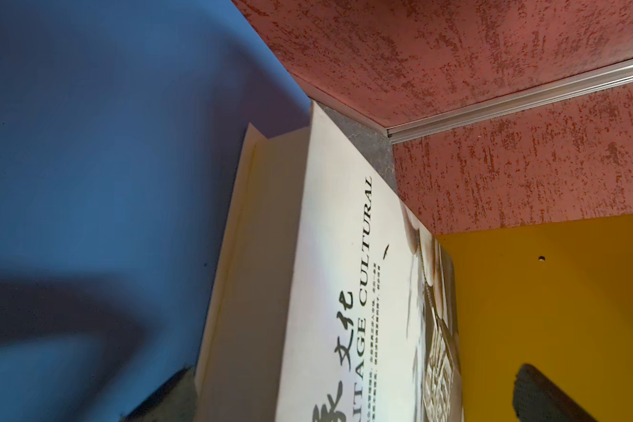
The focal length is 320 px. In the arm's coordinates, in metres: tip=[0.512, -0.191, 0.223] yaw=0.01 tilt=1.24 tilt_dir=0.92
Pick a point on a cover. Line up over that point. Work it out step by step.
Cover: at (370, 413)
Spot straight below the gripper: (284, 383)
Gap right in the picture ≈ 0.061 m
Gap up in the picture ≈ -0.017 m
Picture right, in the arm's axes = (cos(yaw), sin(yaw)) = (cos(0.01), sin(0.01)) = (1.000, 0.010)
Picture up, in the arm's axes = (-sin(yaw), cos(yaw)) = (-0.010, 1.000)
Move = gap right × picture right + gap up × picture up = 0.061 × (1.000, 0.010) + (-0.017) × (-0.010, 1.000) = (0.061, -0.016) m
New position = tip + move = (0.512, -0.191) + (0.061, -0.016) = (0.573, -0.207) m
Length of the move = √(0.061² + (-0.016)²) = 0.063 m
Lined up to begin with (within 0.02 m)? 0.063 ≥ 0.02, so no
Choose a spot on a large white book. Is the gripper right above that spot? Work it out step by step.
Large white book: at (328, 369)
Spot straight below the gripper: (284, 383)
Gap right in the picture ≈ 0.024 m
Gap up in the picture ≈ 0.003 m
Picture right, in the arm's axes = (cos(yaw), sin(yaw)) = (cos(0.01), sin(0.01)) = (1.000, 0.010)
Picture up, in the arm's axes = (-sin(yaw), cos(yaw)) = (-0.010, 1.000)
Move = gap right × picture right + gap up × picture up = 0.024 × (1.000, 0.010) + 0.003 × (-0.010, 1.000) = (0.024, 0.003) m
New position = tip + move = (0.512, -0.191) + (0.024, 0.003) = (0.536, -0.188) m
Length of the move = √(0.024² + 0.003²) = 0.024 m
Lined up (within 0.02 m)? 0.024 ≥ 0.02, so no
